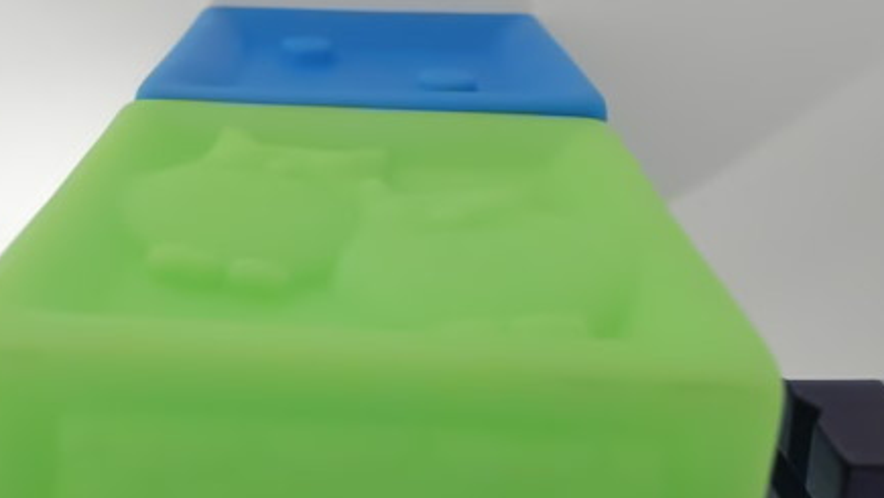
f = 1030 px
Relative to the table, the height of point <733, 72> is 0.0 cm.
